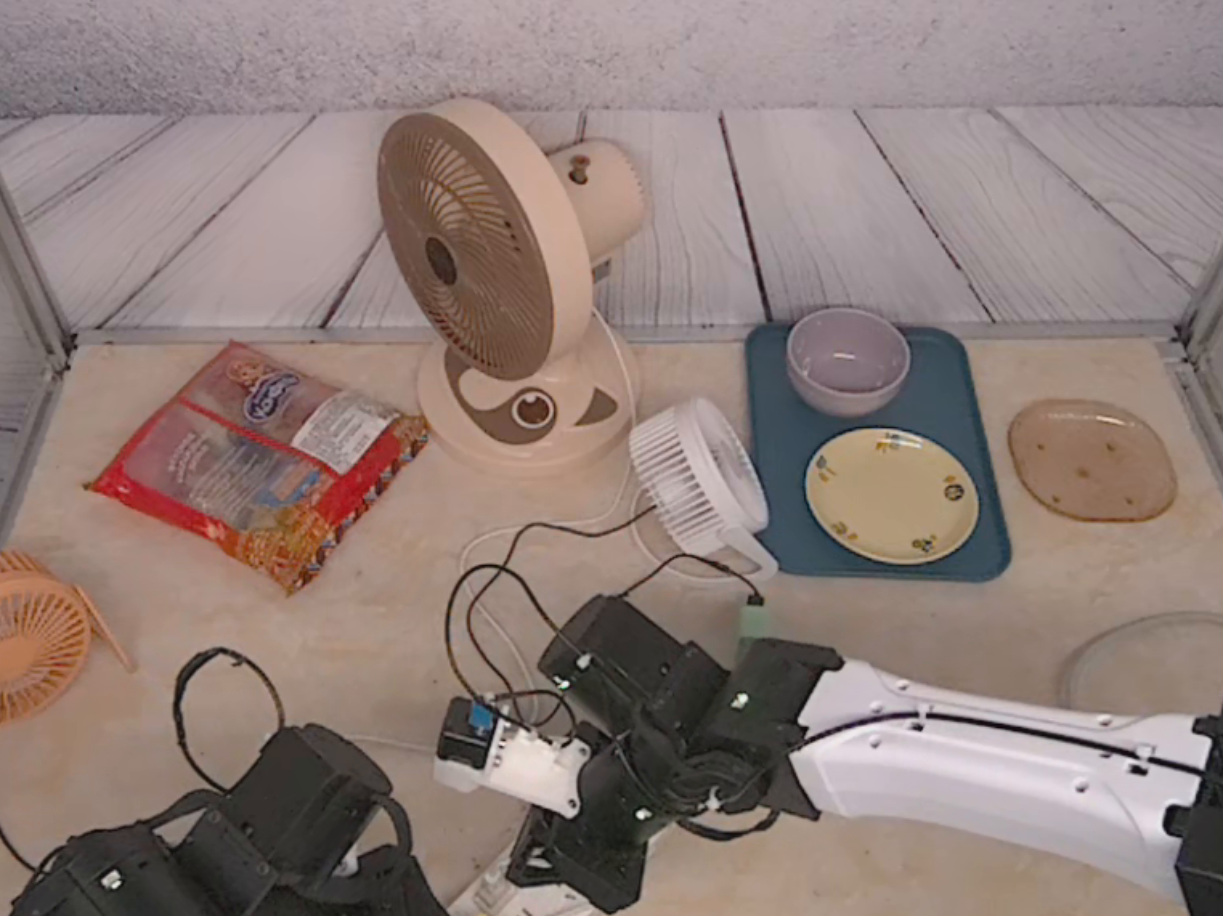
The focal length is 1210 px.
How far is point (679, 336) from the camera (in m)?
1.26
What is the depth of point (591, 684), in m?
0.66
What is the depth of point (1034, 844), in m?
0.52
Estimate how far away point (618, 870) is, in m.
0.71
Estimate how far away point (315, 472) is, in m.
1.07
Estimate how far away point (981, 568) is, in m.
1.04
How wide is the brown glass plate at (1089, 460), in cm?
14.6
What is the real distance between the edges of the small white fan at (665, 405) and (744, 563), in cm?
14.7
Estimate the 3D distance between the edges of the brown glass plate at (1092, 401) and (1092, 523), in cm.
12.2
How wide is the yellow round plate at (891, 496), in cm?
16.2
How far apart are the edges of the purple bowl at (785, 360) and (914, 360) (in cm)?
11.9
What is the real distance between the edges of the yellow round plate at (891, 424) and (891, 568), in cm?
14.8
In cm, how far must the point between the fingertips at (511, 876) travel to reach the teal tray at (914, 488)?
52.4
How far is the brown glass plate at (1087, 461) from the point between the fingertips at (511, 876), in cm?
67.8
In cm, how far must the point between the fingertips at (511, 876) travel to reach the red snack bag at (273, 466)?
44.5
